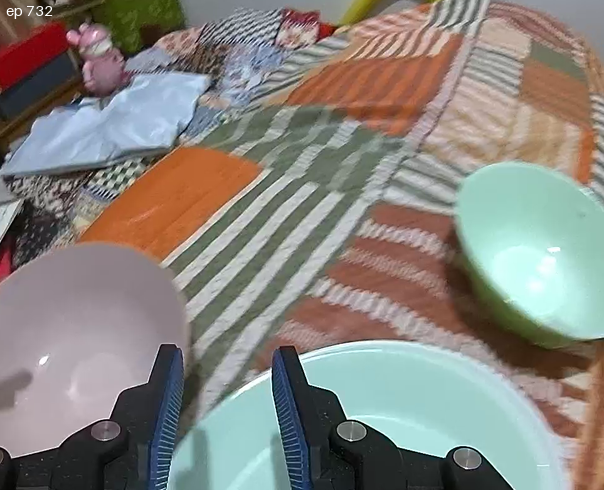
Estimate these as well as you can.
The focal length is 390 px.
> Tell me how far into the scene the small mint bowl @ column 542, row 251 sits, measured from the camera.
About 25.4 centimetres.
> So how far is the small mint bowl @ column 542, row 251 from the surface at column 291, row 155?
About 23.4 centimetres.
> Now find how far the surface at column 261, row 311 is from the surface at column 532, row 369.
About 17.2 centimetres.
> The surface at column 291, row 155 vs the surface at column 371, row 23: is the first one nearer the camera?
Yes.
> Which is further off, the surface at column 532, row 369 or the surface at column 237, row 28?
The surface at column 237, row 28.
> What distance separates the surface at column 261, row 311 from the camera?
About 23.5 centimetres.
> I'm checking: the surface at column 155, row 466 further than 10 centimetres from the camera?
No.
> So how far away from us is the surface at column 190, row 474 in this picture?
About 14.5 centimetres.
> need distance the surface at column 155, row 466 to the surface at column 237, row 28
About 104.8 centimetres.
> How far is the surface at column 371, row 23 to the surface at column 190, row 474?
About 69.3 centimetres.
